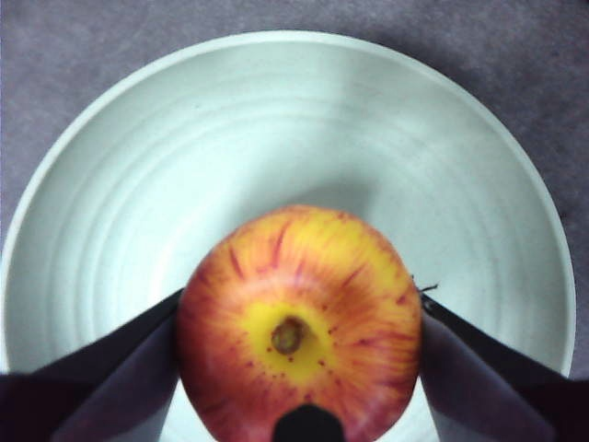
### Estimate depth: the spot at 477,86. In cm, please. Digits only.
16.6

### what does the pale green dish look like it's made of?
ceramic or plastic, hard to tell

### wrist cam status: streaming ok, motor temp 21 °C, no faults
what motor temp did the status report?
21 °C

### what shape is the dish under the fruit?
It's round, with a raised rim.

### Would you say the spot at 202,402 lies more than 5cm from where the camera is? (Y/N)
Y

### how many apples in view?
just one

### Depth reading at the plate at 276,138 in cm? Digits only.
16.2

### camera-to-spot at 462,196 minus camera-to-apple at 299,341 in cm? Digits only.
6.5

